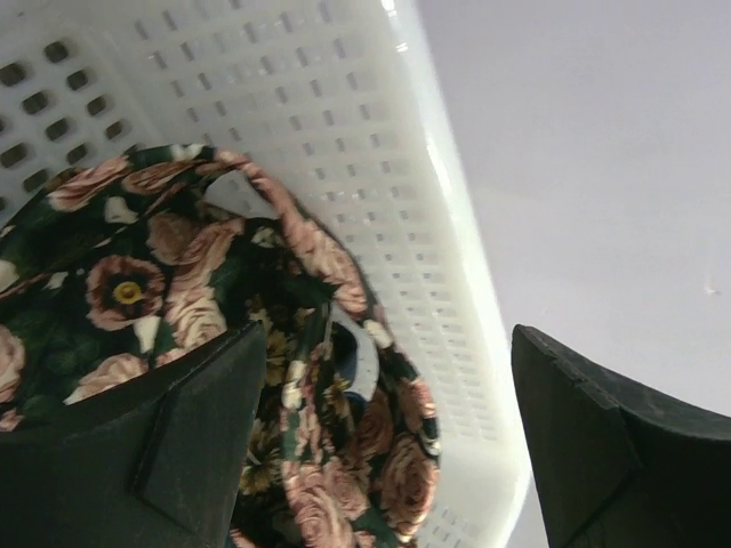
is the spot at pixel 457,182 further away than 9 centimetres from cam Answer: Yes.
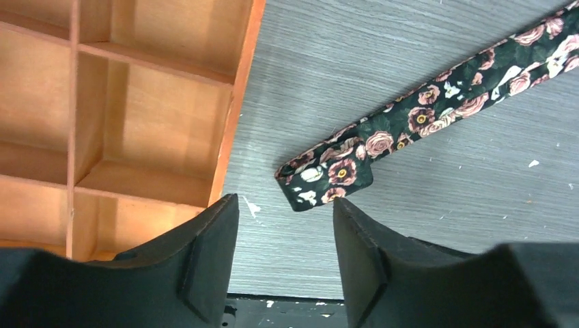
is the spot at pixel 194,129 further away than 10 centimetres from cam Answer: Yes.
